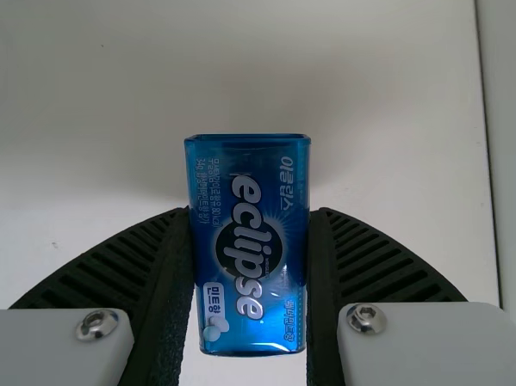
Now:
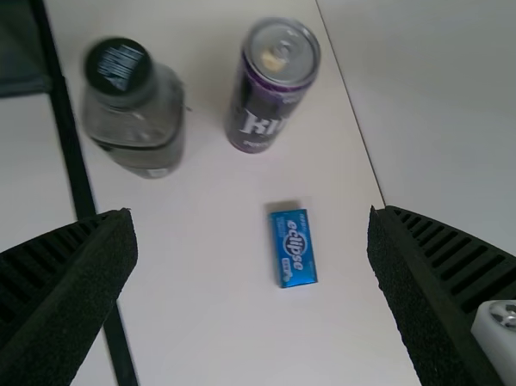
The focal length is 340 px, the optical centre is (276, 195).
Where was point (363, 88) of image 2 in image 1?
out of view
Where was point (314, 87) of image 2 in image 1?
out of view
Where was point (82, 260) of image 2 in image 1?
on the gripper
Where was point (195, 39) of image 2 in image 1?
out of view
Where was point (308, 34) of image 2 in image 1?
out of view
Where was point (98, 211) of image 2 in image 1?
out of view
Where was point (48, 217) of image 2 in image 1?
out of view
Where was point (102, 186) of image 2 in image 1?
out of view
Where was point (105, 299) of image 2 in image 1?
on the gripper
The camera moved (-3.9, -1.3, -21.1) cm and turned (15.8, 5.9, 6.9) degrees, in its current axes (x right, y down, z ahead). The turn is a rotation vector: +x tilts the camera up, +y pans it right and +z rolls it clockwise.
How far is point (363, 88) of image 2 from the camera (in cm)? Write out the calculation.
In image 1: out of view, so can't triangulate
Depth ≈ 41.7 cm
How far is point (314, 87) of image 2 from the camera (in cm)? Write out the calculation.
In image 1: out of view, so can't triangulate
Depth ≈ 40.5 cm
